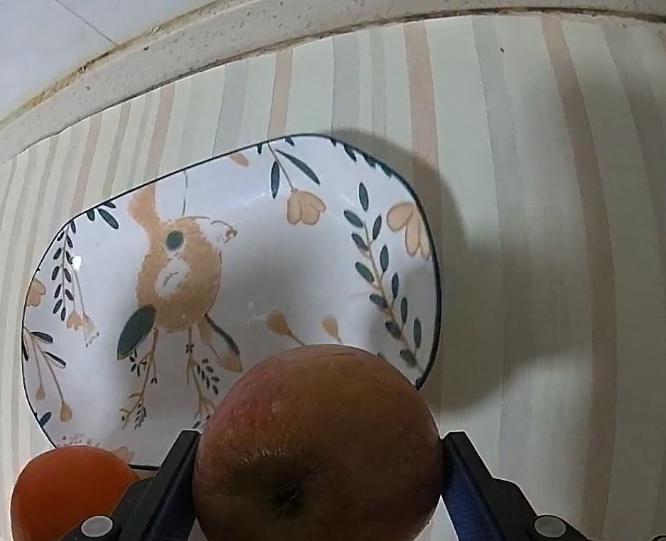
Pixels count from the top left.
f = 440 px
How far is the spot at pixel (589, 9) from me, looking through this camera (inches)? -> It's 7.9 inches away.
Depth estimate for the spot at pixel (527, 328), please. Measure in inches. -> Depth: 7.1 inches.
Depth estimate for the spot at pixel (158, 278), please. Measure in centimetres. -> That's 24.4 centimetres.
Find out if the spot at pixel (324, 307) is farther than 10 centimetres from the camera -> yes
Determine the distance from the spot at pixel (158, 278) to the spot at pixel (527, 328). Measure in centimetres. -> ~20.0 centimetres
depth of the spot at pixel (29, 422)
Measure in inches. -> Its depth is about 10.8 inches.
